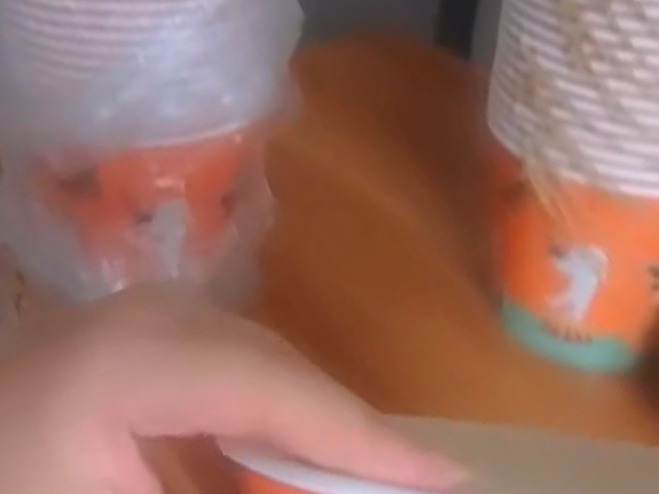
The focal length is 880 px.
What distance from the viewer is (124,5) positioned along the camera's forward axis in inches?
17.47

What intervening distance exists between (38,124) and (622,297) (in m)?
0.35

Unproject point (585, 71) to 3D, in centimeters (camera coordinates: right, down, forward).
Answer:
(13.1, -9.1, 45.3)

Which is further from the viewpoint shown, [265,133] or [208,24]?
[265,133]

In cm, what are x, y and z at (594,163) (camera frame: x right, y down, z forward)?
(14.0, -4.5, 47.3)

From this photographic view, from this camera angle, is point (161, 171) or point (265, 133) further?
point (265, 133)

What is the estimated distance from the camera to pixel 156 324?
20.5cm

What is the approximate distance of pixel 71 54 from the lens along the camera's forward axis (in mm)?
456

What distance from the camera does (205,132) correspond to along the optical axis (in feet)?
1.62

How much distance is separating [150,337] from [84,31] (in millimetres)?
295

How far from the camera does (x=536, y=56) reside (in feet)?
1.54

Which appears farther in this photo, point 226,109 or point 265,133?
point 265,133

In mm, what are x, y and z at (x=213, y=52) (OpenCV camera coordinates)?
(-63, -106, 470)

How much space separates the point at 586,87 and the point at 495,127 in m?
0.07

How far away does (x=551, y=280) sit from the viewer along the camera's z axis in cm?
53.2

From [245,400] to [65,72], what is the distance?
32.0cm

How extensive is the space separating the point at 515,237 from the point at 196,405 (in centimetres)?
38.1

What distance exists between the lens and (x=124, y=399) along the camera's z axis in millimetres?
199

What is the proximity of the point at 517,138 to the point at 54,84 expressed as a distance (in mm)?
260

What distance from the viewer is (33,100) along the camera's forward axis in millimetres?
477

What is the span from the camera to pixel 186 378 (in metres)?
0.20
